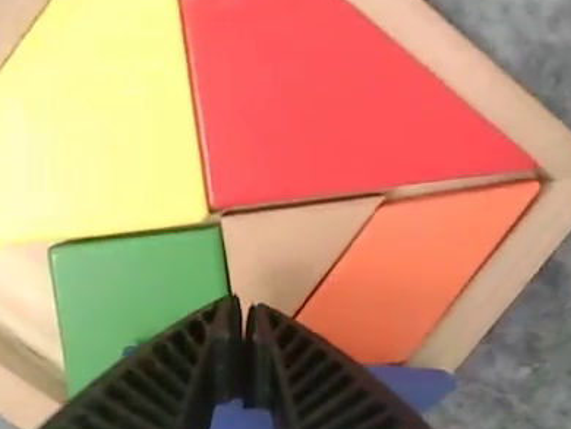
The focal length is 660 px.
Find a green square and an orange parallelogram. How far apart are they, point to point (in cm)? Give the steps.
Green square: at (135, 296), depth ≈ 13.9 cm
Orange parallelogram: at (420, 258), depth ≈ 14.1 cm
Offset across the image ≈ 6.1 cm
Depth offset = 14.1 - 13.9 = 0.2 cm
Straight-line distance = √(offset across the image² + depth offset²) = √(6.1² + 0.2²) = 6.1 cm
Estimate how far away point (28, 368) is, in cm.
14.5
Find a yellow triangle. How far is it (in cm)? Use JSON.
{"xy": [60, 142], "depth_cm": 13.3}
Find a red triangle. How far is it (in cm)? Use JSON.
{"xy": [311, 82], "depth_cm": 13.4}
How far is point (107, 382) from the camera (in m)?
0.099
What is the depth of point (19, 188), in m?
0.135
